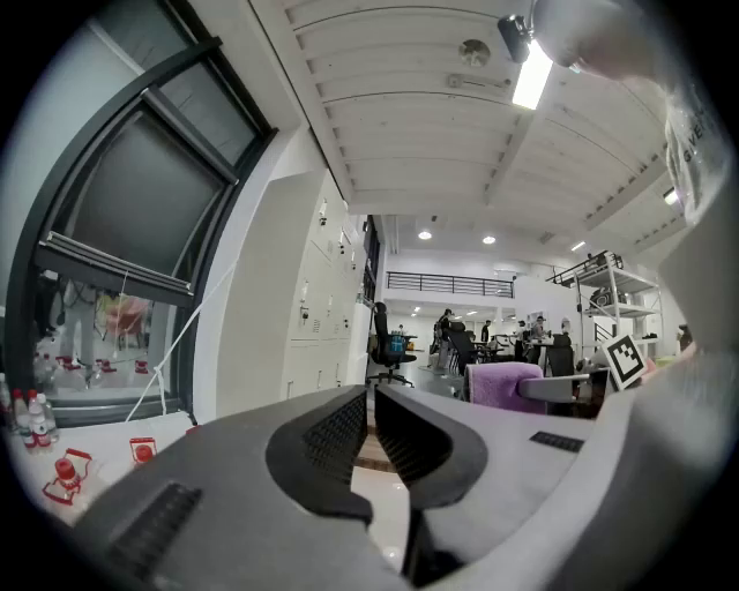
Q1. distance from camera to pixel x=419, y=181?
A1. About 1.972 metres.

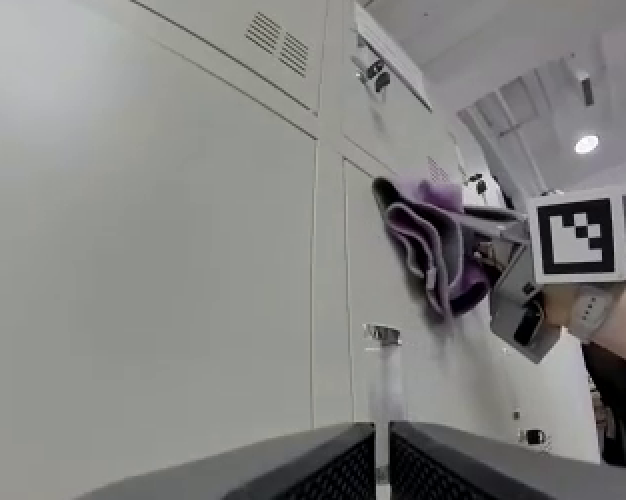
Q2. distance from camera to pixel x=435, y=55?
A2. About 1.531 metres.

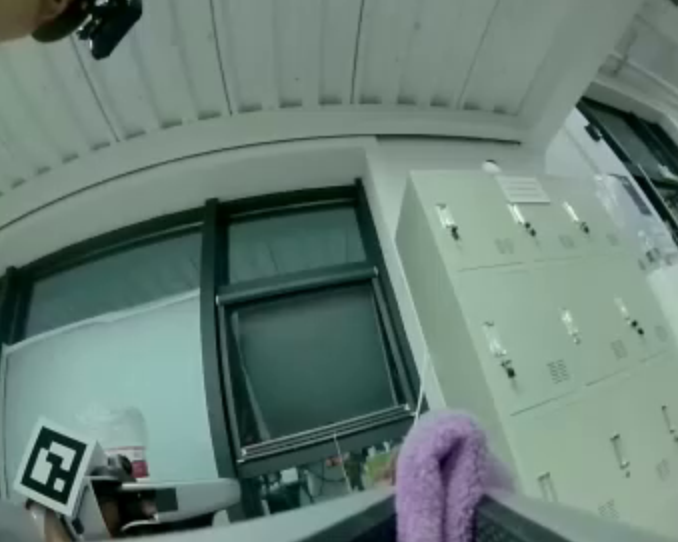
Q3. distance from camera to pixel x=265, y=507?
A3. About 1.209 metres.

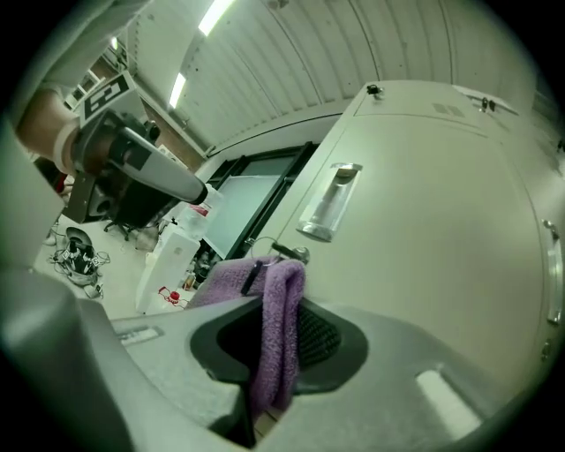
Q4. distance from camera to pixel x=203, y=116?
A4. About 2.484 metres.

